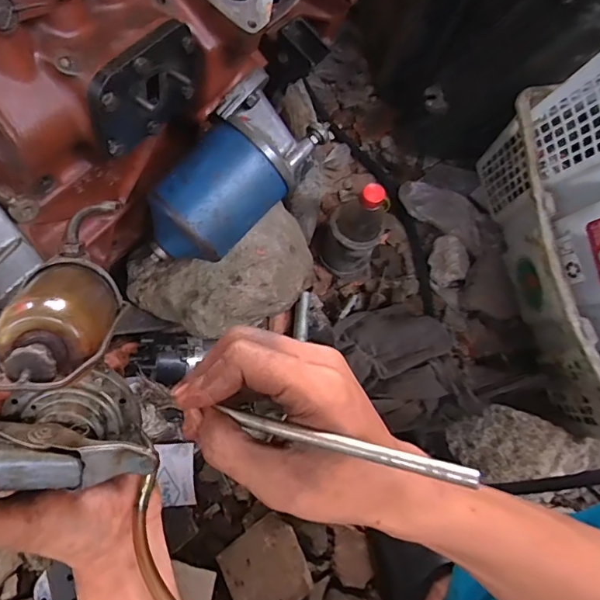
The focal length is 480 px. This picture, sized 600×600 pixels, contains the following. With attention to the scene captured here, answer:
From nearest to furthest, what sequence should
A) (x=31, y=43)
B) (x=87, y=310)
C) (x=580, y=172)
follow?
(x=87, y=310) → (x=31, y=43) → (x=580, y=172)

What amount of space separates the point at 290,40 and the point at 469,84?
1.082ft

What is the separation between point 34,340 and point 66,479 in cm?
7.8

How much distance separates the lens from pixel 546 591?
28.7 centimetres

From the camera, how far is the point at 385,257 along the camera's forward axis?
2.752 ft

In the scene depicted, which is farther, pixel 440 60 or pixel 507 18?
pixel 440 60

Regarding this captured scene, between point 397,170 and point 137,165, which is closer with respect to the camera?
point 137,165

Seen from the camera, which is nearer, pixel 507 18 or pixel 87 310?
pixel 87 310

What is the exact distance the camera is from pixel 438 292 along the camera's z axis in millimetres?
839

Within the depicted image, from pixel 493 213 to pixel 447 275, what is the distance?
0.116 metres

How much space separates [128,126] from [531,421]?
0.607m

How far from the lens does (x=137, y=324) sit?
662 millimetres

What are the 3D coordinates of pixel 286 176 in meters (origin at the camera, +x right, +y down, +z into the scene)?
(-0.017, -0.130, 0.502)

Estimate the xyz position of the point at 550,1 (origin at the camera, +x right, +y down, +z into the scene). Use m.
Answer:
(0.280, -0.343, 0.585)

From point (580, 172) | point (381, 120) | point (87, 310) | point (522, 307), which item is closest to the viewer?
point (87, 310)

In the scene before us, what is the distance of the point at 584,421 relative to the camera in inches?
27.31

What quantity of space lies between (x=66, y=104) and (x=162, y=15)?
0.376ft

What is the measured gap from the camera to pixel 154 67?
0.373 metres

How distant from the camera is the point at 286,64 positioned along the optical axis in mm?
633

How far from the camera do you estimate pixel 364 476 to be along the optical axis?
23.7cm

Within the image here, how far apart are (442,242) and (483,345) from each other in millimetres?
173

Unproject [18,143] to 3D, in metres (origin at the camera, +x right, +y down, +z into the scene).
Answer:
(-0.209, -0.116, 0.325)

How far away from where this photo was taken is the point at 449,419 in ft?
2.267
